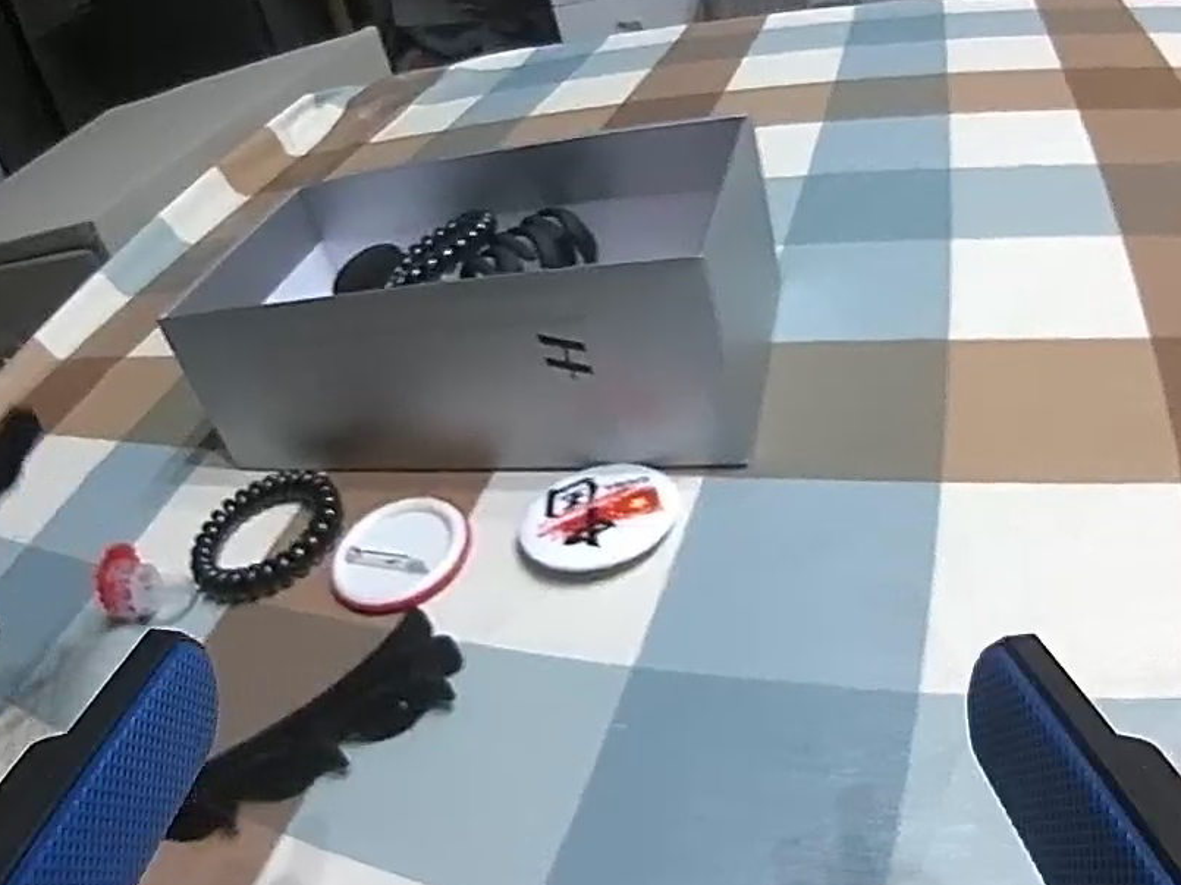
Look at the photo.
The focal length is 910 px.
Q: In standard image pixel coordinates, would the check x(the red-rimmed white badge at x=405, y=555) < x(the printed badge at x=596, y=518) pass? Format: JSON
A: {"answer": "yes"}
Q: If the red-rimmed white badge at x=405, y=555 were nudged slightly to the left in the image, would the gap between it and the printed badge at x=596, y=518 in the photo shrink? Format: JSON
A: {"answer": "no"}
